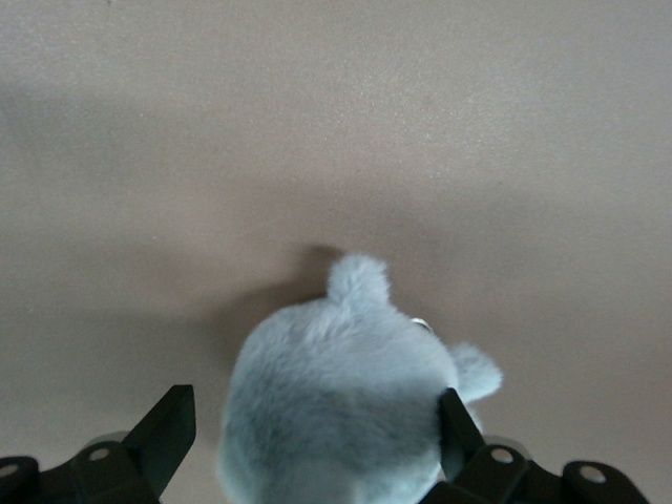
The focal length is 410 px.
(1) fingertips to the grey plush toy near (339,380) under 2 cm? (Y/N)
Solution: N
